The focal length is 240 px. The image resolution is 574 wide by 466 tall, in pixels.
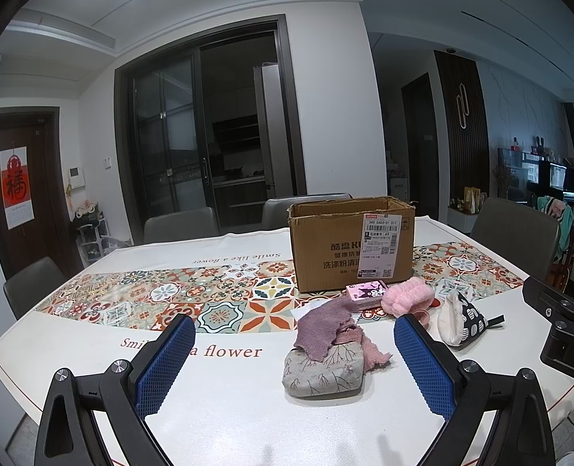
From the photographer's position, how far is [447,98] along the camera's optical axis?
6.426 feet

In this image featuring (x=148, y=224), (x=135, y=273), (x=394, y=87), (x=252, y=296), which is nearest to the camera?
(x=252, y=296)

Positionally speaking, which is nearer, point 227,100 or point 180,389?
point 180,389

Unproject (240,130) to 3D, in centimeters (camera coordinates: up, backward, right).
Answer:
(162.0, -352.1, -73.6)

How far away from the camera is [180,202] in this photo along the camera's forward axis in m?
1.88

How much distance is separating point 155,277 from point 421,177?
3509 mm

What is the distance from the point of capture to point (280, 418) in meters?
0.20

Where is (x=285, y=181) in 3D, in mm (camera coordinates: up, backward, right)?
(389, -1793, -14)

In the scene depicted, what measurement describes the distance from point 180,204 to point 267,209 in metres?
1.24

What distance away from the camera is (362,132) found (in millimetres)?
1528

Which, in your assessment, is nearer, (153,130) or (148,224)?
(148,224)

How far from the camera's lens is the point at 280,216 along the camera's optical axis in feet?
3.13

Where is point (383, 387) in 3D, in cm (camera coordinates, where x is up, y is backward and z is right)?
(-17.9, -22.4, 11.3)

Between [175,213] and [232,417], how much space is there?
94.0 centimetres

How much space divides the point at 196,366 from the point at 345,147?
1592 millimetres

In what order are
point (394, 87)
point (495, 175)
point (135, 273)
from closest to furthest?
point (135, 273)
point (495, 175)
point (394, 87)

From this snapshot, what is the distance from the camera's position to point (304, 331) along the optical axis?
308mm

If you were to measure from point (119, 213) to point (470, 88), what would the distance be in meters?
3.96

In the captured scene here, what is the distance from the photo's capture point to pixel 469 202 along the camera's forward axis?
2019 mm

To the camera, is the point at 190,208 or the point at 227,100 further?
the point at 227,100

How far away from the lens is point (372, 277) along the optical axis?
1.435 feet

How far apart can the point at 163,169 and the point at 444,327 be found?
2087mm

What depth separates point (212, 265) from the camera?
2.153ft
